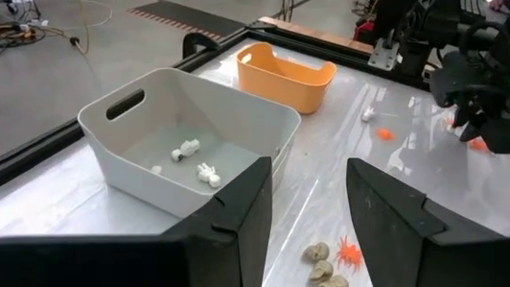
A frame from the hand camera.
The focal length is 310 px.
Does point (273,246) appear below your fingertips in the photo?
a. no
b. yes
b
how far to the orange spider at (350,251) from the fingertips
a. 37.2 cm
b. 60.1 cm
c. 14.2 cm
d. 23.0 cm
d
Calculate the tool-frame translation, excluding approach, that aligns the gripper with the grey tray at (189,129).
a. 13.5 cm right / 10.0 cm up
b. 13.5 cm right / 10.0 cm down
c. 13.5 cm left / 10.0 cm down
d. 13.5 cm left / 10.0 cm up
c
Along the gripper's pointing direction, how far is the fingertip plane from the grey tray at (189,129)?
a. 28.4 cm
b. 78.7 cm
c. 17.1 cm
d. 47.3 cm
a
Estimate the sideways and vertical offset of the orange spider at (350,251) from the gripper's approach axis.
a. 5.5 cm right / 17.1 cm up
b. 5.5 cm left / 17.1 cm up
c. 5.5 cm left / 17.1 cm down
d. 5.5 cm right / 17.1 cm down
d
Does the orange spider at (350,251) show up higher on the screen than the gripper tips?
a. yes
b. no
b
